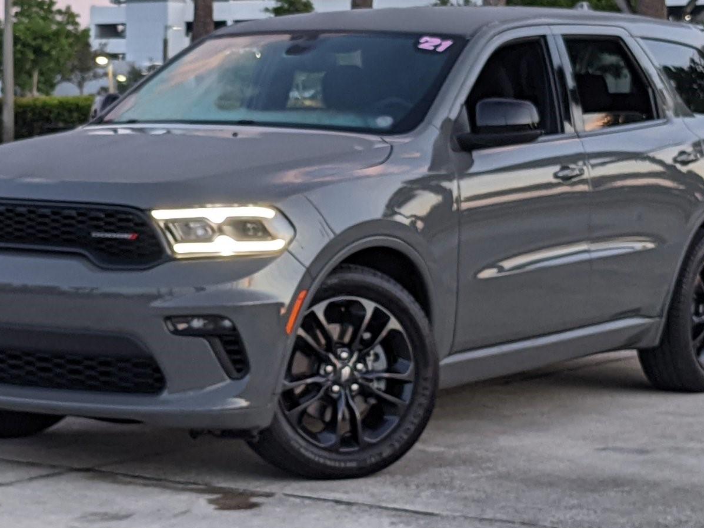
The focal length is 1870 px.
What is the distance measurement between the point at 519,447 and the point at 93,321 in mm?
1984

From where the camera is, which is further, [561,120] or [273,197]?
[561,120]

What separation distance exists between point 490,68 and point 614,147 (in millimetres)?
800

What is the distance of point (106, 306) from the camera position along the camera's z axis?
610cm

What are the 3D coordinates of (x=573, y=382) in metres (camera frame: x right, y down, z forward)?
(1.08, 0.57, 9.08)

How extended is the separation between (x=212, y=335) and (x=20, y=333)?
2.18ft

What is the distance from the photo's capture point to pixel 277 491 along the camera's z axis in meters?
6.35

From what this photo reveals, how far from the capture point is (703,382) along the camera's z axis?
8736 mm

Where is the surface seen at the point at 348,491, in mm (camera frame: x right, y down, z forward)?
(-12, 775, 6374)

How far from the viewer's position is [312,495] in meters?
6.29

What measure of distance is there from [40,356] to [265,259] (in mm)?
856

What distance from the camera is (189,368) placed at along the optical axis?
615 centimetres

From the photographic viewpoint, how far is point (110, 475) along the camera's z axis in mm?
6588

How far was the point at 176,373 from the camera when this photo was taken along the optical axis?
6165 millimetres

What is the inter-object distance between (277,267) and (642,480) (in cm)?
157

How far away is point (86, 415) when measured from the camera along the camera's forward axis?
246 inches

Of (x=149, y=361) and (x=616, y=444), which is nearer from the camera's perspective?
(x=149, y=361)

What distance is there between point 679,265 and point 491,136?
176 cm

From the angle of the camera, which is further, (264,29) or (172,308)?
(264,29)

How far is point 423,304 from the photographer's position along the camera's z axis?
22.7 feet

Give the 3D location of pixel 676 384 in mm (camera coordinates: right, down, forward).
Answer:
(1509, 560, 8726)
